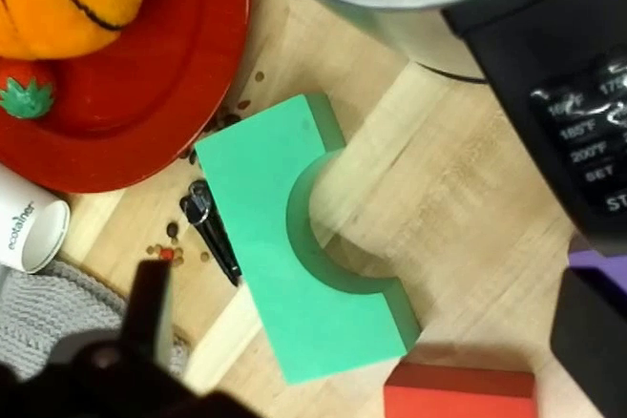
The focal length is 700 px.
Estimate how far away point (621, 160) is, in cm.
17.4
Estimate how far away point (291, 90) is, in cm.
42.1
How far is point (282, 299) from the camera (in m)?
0.403
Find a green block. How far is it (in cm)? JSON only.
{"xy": [340, 323], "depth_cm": 39.1}
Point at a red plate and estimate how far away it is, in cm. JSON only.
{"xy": [141, 90], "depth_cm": 45.7}
